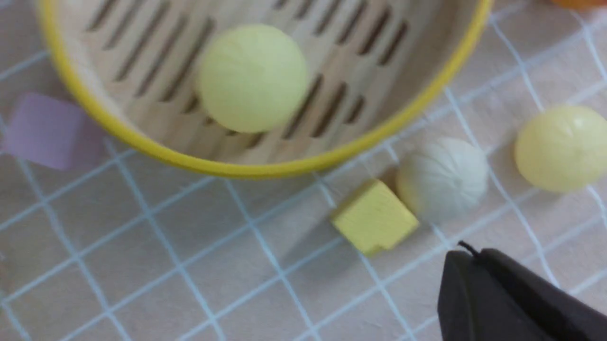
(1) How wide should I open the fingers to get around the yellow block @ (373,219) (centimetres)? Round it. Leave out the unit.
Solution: 4
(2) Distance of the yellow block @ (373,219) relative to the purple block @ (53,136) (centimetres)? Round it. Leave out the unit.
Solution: 17
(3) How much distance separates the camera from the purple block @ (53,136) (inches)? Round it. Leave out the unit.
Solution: 9
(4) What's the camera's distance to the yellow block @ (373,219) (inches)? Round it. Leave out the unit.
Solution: 9
